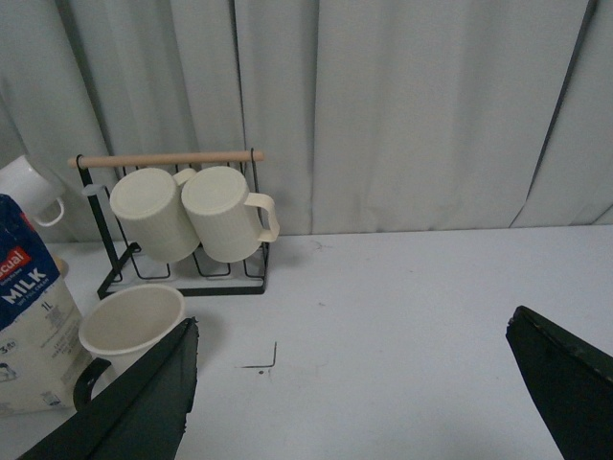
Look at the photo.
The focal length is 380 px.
Prompt: If the milk carton at (x=43, y=356) stays put, does the rack at (x=222, y=280) need a nudge closer to the camera or farther from the camera to meet it?
Response: closer

Prompt: Which horizontal direction does the rack at (x=222, y=280) take toward the milk carton at (x=43, y=356) in this image, right or left?
Response: left

Prompt: Which way along the image's horizontal axis does the small white mug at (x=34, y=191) need to go to meet the cup? Reply with left or right.
Response: right

Prompt: Can you tell me if the cup is narrow enough for a gripper that opens to 4 centimeters? Return a boolean.
Response: false

Prompt: If a person carried the small white mug to the milk carton at (x=43, y=356), would they be moving it farther from the camera or closer to the camera?
Response: closer

Prompt: To drag the rack at (x=222, y=280) across to the milk carton at (x=43, y=356), does it go up or down in the image?
Response: down

Prompt: Which direction in the image, down or up, should the cup be moved toward the rack at (x=222, y=280)?
Response: down

